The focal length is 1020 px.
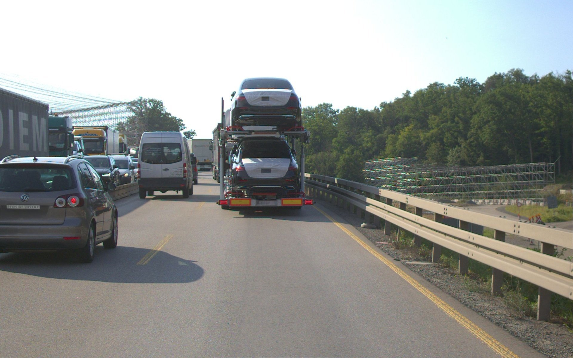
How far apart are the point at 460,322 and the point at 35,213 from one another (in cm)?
639

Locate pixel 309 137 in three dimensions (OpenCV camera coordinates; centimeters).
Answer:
(76, -113, 3064)

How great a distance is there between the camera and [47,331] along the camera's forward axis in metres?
9.21

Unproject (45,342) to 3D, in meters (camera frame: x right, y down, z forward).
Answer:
(-2.00, 1.39, 8.55)

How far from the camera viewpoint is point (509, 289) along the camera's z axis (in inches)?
488

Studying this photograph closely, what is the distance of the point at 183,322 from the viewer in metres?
9.77

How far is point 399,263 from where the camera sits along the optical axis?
1555 centimetres

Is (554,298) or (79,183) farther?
(79,183)

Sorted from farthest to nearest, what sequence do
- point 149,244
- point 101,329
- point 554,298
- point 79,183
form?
point 149,244 → point 79,183 → point 554,298 → point 101,329

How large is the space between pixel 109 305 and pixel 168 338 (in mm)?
2137

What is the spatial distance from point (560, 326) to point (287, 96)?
17027 millimetres

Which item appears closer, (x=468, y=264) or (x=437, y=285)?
(x=437, y=285)

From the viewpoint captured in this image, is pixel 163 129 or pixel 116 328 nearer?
pixel 116 328

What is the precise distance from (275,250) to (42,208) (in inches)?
202

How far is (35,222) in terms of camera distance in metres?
13.8

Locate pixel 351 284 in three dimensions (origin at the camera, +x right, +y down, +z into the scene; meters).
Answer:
(0.84, 1.37, 12.90)

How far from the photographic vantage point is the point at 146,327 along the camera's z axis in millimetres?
9481

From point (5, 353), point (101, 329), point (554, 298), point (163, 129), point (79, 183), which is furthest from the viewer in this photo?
point (163, 129)

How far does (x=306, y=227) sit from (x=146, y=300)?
1235 cm

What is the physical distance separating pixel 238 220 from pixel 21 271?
37.9 feet

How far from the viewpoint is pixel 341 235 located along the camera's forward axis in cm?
2071

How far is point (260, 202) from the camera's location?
26.9 meters

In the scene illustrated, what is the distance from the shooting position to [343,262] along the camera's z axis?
15510 mm
